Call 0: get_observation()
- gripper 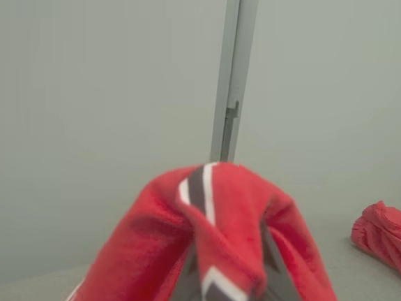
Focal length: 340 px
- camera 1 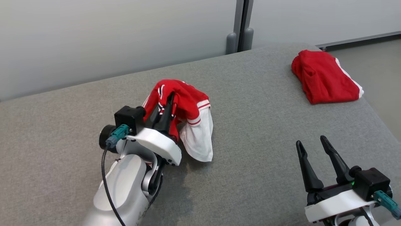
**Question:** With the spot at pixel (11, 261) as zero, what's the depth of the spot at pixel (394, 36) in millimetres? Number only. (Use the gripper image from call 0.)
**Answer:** 279

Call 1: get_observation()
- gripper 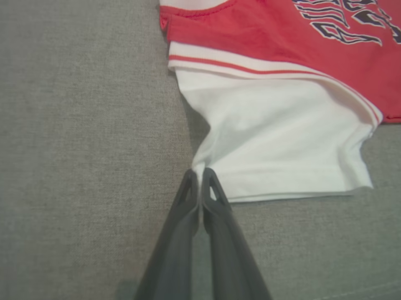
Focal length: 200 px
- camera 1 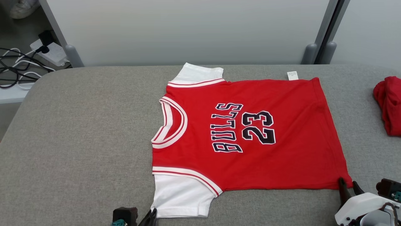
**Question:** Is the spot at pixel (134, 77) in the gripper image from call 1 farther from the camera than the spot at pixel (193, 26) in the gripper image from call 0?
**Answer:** no

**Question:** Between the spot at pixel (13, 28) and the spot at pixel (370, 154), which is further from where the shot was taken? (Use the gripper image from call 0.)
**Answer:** spot at pixel (370, 154)

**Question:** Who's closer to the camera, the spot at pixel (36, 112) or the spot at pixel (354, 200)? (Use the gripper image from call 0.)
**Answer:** spot at pixel (36, 112)

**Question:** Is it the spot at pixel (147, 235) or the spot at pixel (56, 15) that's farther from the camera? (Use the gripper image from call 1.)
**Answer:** spot at pixel (56, 15)

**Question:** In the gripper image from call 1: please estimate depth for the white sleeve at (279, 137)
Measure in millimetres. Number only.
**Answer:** 132

